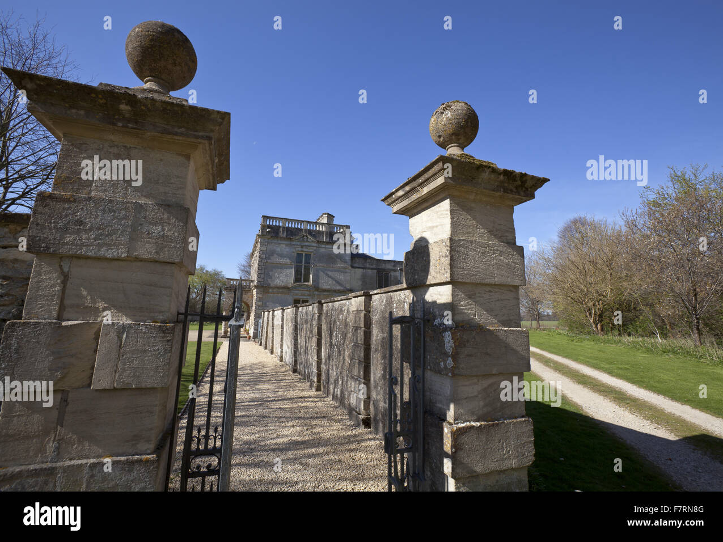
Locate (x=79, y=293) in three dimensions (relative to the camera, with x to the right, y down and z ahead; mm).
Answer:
(-1727, 142, 1912)

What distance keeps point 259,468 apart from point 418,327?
280cm

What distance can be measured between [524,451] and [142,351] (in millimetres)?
2905

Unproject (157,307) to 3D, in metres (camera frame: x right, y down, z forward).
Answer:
(-1.31, 0.24, 2.01)

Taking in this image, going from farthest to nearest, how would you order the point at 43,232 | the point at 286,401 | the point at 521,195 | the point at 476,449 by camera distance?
the point at 286,401 > the point at 521,195 > the point at 476,449 > the point at 43,232

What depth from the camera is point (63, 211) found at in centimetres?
190

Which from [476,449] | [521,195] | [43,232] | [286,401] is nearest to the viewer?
[43,232]

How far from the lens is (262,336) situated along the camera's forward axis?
19907mm

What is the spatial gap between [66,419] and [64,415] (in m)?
0.03

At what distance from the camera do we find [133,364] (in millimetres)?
1889

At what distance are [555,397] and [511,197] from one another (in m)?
8.57

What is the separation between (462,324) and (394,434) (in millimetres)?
1050

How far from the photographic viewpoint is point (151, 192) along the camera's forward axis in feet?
6.95

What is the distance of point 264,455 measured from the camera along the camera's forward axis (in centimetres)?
422

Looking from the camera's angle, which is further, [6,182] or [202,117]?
[6,182]

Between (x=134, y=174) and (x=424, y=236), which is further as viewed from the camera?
(x=424, y=236)

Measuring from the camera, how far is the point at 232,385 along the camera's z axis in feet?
5.87

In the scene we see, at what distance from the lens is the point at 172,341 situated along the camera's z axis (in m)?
1.96

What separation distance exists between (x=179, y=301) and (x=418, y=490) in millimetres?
2585

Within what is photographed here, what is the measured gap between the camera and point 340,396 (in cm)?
625

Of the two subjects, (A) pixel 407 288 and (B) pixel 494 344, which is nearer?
(B) pixel 494 344

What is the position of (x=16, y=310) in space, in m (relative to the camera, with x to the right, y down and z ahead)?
(-3.29, 0.38, 2.98)

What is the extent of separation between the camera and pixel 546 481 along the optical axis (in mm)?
4054
